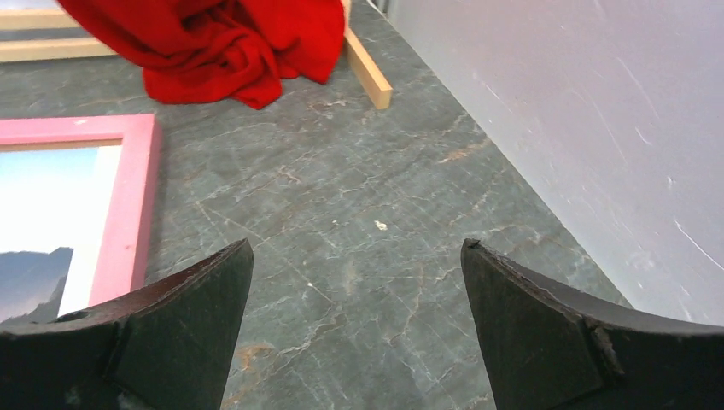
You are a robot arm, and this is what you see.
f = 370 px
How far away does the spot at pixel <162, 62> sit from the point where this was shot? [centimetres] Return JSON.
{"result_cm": 30.0}

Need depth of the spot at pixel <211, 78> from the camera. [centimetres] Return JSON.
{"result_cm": 33.1}

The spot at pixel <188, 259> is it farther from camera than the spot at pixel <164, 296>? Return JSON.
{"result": true}

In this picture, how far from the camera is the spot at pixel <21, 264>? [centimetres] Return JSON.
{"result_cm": 22.4}

